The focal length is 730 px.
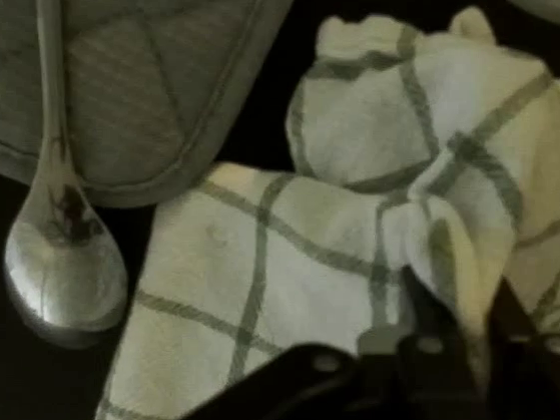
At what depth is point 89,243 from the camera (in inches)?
8.20

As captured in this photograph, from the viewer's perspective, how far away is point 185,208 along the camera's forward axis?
0.212m

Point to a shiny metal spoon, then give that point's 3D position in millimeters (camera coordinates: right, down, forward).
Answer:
[61, 270], at (-61, 17, 209)

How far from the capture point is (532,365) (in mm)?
121

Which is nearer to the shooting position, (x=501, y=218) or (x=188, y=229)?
(x=501, y=218)

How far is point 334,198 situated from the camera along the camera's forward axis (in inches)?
7.57

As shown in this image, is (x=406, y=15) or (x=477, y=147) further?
(x=406, y=15)

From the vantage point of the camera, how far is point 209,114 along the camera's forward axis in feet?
0.664

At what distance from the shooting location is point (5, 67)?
0.650ft

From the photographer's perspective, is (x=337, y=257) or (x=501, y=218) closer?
(x=501, y=218)

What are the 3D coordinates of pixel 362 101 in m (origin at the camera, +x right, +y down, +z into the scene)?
(0.022, -0.028, 0.192)

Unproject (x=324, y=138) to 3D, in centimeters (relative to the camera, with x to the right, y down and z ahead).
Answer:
(1.2, -1.9, 19.9)

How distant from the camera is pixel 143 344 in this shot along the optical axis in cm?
22.2

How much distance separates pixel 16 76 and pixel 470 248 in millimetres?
127

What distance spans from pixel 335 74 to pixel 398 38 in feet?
0.064

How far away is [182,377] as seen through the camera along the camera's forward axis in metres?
0.224

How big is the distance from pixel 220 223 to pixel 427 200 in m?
0.074

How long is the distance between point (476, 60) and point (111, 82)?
0.311ft
